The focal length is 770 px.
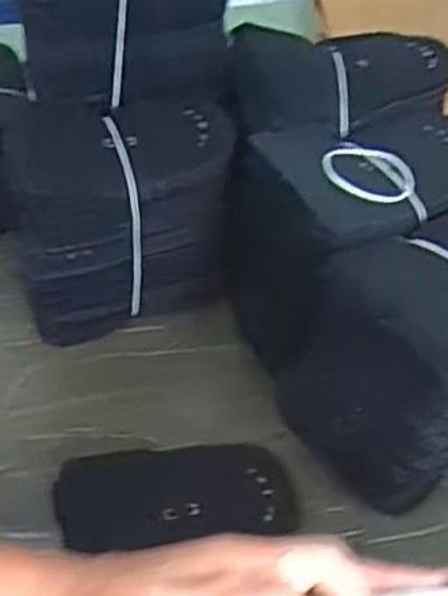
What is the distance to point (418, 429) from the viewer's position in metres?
0.42

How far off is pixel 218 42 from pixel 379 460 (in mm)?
325

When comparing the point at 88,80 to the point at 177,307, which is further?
the point at 177,307

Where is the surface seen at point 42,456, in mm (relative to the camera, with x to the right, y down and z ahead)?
(-121, 106, 499)

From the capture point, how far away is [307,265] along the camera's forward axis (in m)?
0.58

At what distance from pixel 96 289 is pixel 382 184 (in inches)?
7.99

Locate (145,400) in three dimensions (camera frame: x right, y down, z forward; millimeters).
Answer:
(-56, 74, 540)

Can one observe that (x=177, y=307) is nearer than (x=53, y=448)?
No

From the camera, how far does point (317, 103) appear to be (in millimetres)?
559

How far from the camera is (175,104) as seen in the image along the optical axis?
1.816 feet

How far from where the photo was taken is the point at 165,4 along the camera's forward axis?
0.56 meters

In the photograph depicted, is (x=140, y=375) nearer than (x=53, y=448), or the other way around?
(x=53, y=448)

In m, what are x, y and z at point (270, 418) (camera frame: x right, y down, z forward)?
(0.031, 0.085, 0.531)

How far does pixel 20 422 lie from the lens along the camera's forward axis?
0.52 metres

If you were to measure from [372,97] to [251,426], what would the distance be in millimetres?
242

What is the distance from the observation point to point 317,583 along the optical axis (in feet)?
0.96

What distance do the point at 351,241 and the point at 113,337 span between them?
212mm

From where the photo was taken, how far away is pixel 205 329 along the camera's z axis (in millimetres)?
588

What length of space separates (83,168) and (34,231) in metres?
0.07

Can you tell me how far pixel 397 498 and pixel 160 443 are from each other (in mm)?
157

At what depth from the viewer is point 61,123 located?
0.56m
